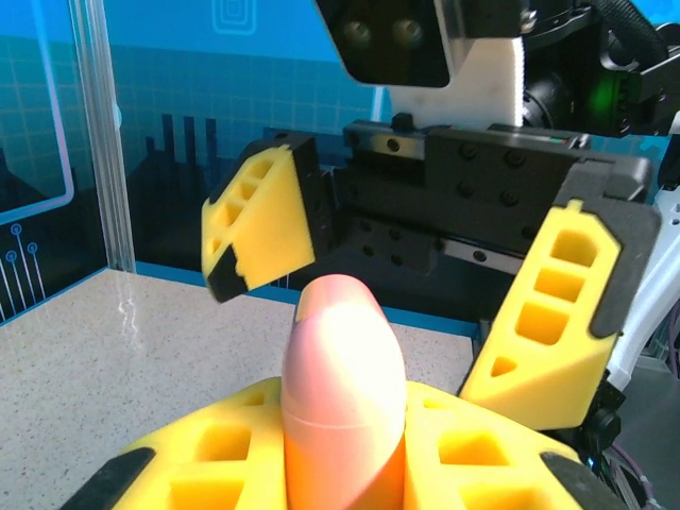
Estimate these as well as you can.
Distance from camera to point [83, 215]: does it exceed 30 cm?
Yes

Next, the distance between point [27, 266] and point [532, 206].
78.9 cm

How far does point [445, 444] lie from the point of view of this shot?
6.8 cm

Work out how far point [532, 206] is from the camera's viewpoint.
14.2 cm

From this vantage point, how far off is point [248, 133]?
71.9 cm

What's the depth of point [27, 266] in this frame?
67.4 cm

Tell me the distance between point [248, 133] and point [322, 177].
58.1 cm

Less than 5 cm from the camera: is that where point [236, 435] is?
No

